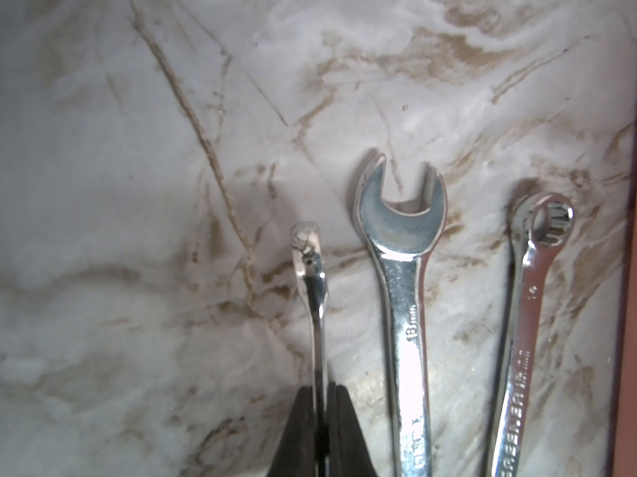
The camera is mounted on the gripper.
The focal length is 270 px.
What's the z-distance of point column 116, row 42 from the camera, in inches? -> 3.1
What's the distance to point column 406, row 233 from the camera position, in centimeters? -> 9.4
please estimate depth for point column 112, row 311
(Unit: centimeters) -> 8.1
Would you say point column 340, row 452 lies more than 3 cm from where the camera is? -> Yep.
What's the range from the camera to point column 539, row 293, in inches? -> 4.1
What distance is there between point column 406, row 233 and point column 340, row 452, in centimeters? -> 6.4
